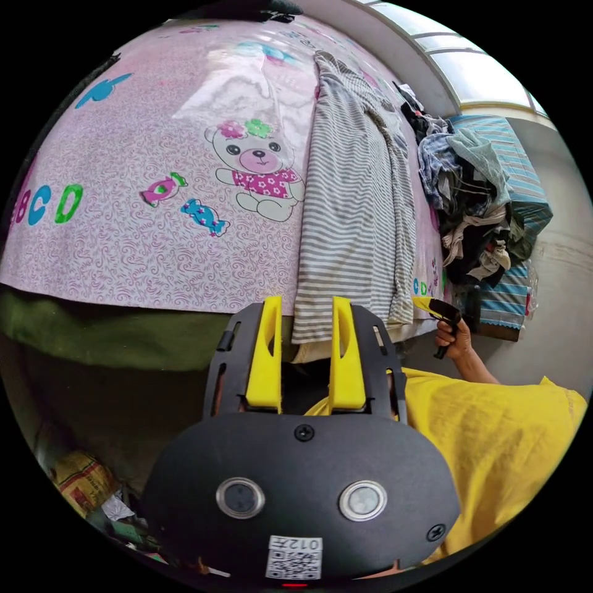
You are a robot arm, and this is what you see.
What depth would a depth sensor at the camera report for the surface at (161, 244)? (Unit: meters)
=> Seen from the camera, the surface at (161, 244) lies at a depth of 0.132 meters.
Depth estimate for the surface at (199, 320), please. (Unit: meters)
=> The z-distance from the camera to the surface at (199, 320) is 0.164 meters.
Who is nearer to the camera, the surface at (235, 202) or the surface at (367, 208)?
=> Comparing how far the surface at (235, 202) and the surface at (367, 208) are from the camera, the nearer is the surface at (235, 202).
